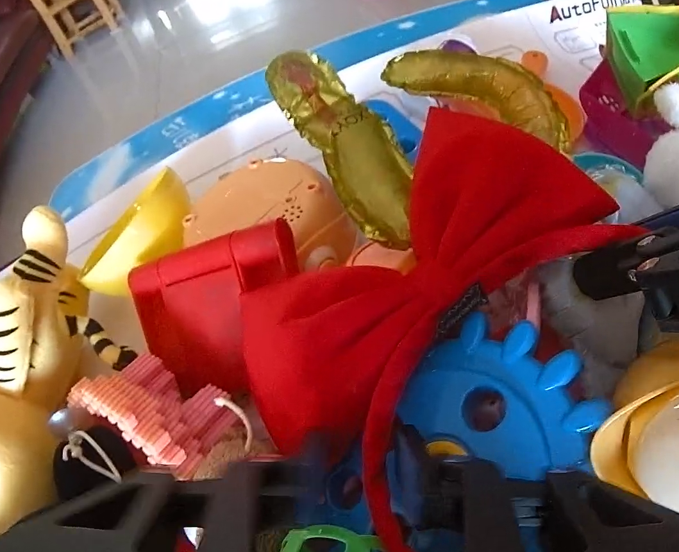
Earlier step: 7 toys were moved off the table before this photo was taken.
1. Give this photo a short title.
Red bow on a toy pile
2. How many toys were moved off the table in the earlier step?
7 toys
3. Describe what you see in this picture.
A large red fabric bow headband lies on a pile of colorful toys, including a blue gear-shaped piece, a striped yellow figure and shiny gold-green foil shapes, on a white and blue surface.
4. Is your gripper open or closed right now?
I can't tell for sure, because the dark parts along the bottom edge are too blurry.
5. Compute the depth of the point @ [1, 362] in camera coordinates. Give it in centimetres. Reply in plain English.
From the viewpoint of this photo, the point @ [1, 362] is 19.0 centimetres away.
6. Distance of the big red bow @ [437, 273] from the lens (centimetres)? Reply in plain English.
The depth at the big red bow @ [437, 273] is 15.9 centimetres.
